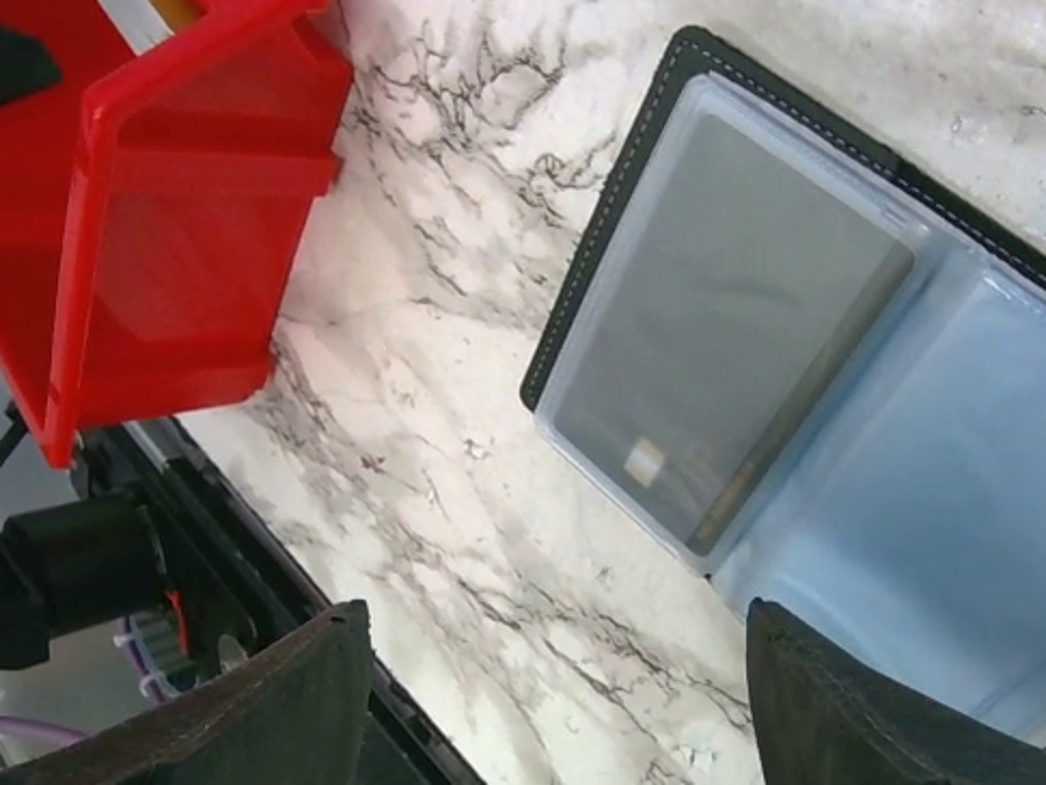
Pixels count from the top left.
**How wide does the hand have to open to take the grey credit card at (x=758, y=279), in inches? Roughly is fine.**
2 in

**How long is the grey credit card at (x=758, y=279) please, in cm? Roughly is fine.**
8 cm

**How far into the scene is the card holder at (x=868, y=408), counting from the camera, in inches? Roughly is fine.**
7 in

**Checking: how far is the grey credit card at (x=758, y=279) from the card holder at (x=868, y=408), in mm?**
35 mm

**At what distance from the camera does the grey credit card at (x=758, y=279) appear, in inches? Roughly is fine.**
7 in

